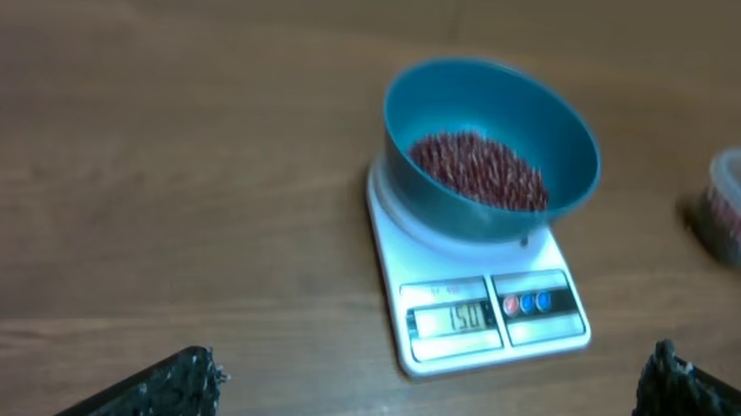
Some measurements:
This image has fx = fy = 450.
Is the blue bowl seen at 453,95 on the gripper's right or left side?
right

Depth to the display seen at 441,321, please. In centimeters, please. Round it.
31

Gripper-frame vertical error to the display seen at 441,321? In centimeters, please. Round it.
13 down

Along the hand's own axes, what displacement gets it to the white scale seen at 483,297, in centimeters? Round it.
4 to the right, 13 down, 20 forward

